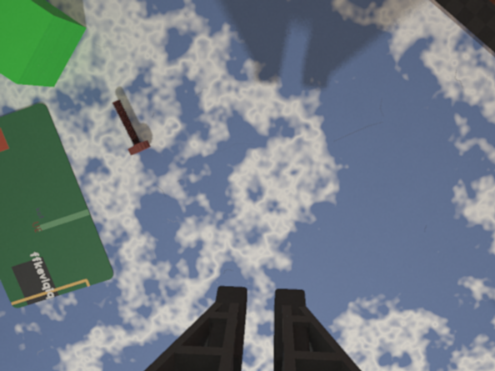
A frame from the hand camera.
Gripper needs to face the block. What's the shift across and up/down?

Translate 3.4in left and 2.6in up.

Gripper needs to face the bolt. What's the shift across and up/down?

Translate 2.3in left and 1.0in up.

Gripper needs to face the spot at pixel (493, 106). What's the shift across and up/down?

Translate 3.8in right and 1.5in up.

